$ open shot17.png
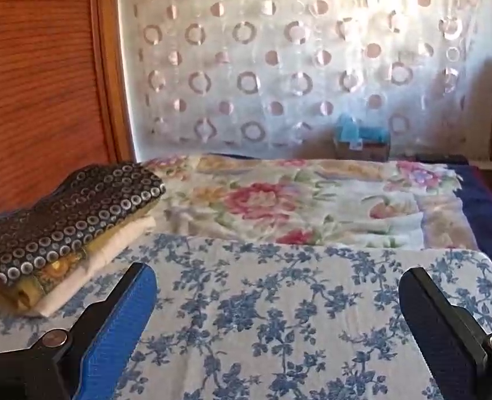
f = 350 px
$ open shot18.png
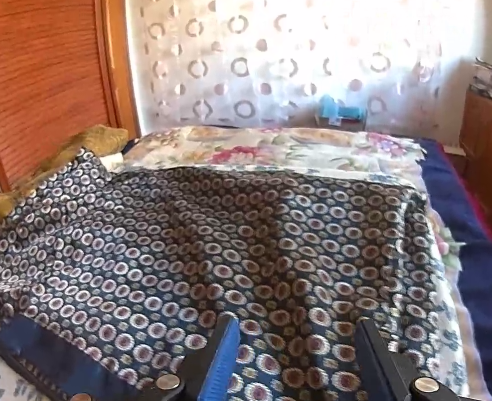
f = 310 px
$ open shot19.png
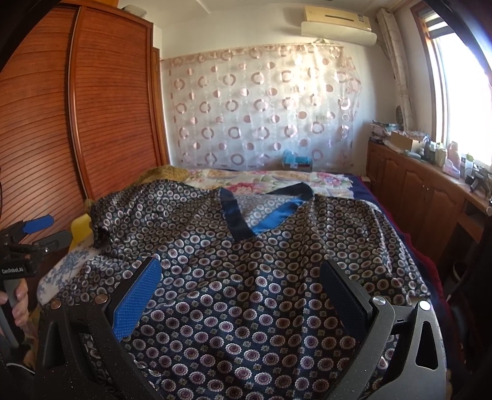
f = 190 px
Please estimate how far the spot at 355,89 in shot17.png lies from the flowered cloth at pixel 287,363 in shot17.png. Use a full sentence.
The distance from the spot at 355,89 in shot17.png to the flowered cloth at pixel 287,363 in shot17.png is 6.3 ft.
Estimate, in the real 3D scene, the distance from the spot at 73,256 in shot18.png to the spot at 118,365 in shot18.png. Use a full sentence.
The spot at 118,365 in shot18.png lies at a distance from the spot at 73,256 in shot18.png of about 0.6 ft.
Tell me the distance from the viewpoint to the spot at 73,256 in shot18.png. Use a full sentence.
The range from the camera to the spot at 73,256 in shot18.png is 1.0 ft.
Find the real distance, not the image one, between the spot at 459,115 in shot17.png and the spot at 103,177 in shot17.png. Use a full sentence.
The distance of the spot at 459,115 in shot17.png from the spot at 103,177 in shot17.png is about 6.6 ft.
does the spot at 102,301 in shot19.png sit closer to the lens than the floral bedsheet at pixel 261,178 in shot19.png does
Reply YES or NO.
YES
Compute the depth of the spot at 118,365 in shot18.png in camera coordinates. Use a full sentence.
The range from the camera to the spot at 118,365 in shot18.png is 0.6 ft.
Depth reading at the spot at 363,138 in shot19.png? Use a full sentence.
The depth at the spot at 363,138 in shot19.png is 6.0 ft.
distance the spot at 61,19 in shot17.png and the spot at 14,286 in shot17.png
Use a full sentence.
A string stretched from the spot at 61,19 in shot17.png to the spot at 14,286 in shot17.png would measure 3.5 ft.
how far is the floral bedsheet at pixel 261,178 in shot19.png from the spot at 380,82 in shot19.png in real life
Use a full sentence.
Between the spot at 380,82 in shot19.png and the floral bedsheet at pixel 261,178 in shot19.png, the distance is 6.3 ft.
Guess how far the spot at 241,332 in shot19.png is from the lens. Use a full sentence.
The spot at 241,332 in shot19.png has a depth from the camera of 0.5 ft.
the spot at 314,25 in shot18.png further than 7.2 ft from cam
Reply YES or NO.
NO
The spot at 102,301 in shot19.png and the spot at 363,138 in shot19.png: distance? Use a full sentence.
The distance of the spot at 102,301 in shot19.png from the spot at 363,138 in shot19.png is about 7.9 ft.
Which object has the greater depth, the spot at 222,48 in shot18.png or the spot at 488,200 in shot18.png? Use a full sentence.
Of the spot at 222,48 in shot18.png and the spot at 488,200 in shot18.png, the one sitting further away is the spot at 222,48 in shot18.png.
